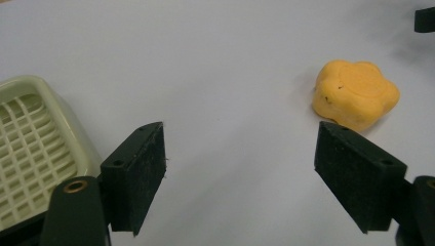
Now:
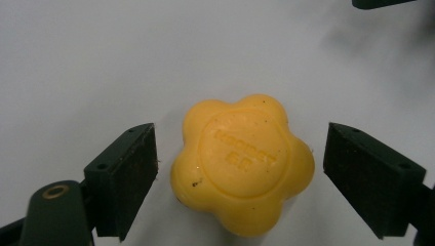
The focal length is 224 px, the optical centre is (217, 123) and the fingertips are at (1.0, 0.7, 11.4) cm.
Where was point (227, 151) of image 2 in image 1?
[354, 78]
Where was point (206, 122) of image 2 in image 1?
[341, 66]
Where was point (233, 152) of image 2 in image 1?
[358, 79]
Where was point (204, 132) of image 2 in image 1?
[341, 70]
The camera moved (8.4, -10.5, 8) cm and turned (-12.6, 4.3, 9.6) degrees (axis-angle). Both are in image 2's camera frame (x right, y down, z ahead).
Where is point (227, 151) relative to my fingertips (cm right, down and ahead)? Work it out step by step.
Match in image 1: (354, 78)
Lens distortion: small
Corrected for the turn = (354, 78) rotated by (12.6, -4.3, -9.6) degrees = (328, 4)
Shift in y = 4 - 151 = -147 px
Pixels from centre = 4 - 123 = -119 px
Depth = (focal length · move down - pixels from centre · move ahead) / shift = (224 · (-10.5) - (-119) · 8) / (-147) = (-2352 - (-952)) / (-147) = -1400 / (-147) = 9.5 cm
Right of the camera = (x - centre x) · depth / focal length = (227 - 217) · 9.5 / 224 = 0.4 cm
Down from the camera = (y - centre y) · depth / focal length = (151 - 123) · 9.5 / 224 = 1.2 cm
From the fingertips = (right, down, depth) - fingertips = (0.4, 1.2, 9.5) - (1.0, 0.7, 11.4) = (-0.6, 0.5, -1.9) cm
Between the fingers? yes
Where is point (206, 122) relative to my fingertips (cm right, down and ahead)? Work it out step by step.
Match in image 1: (341, 66)
Lens distortion: small
Corrected for the turn = (341, 66) rotated by (12.6, -4.3, -9.6) degrees = (314, -7)
Shift in y = -7 - 122 = -129 px
Pixels from centre = -7 - 123 = -130 px
Depth = (focal length · move down - pixels from centre · move ahead) / shift = (224 · (-10.5) - (-130) · 8) / (-129) = (-2352 - (-1040)) / (-129) = -1312 / (-129) = 10.2 cm
Right of the camera = (x - centre x) · depth / focal length = (206 - 217) · 10.2 / 224 = -0.5 cm
Down from the camera = (y - centre y) · depth / focal length = (122 - 123) · 10.2 / 224 = 0.0 cm
From the fingertips = (right, down, depth) - fingertips = (-0.5, 0.0, 10.2) - (1.0, 0.7, 11.4) = (-1.5, -0.7, -1.2) cm
Between the fingers? maybe
